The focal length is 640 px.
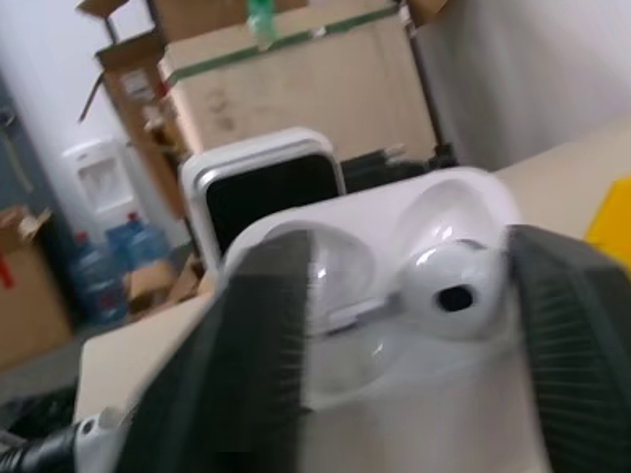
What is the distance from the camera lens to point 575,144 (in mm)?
739

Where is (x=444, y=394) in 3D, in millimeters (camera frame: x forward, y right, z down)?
(96, 20, 24)

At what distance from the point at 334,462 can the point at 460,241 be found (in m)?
0.04

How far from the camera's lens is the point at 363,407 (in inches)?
3.82

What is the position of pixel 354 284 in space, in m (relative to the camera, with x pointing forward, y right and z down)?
(0.105, 0.007, 0.008)

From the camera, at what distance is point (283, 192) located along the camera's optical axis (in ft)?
0.64

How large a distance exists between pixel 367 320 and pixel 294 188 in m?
0.10

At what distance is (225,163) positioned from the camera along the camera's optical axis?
193mm

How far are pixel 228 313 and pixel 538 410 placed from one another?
4.0 cm

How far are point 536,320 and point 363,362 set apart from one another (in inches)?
1.18

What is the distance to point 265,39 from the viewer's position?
1.02 metres

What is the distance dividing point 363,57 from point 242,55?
207mm

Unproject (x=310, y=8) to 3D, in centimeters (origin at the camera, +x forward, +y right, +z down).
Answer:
(103.9, -0.7, -37.5)

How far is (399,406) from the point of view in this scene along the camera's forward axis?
97 millimetres

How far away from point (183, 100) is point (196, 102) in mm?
20

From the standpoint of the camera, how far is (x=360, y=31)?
1070mm

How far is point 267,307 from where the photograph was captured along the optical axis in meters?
0.08

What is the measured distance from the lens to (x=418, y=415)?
98 millimetres
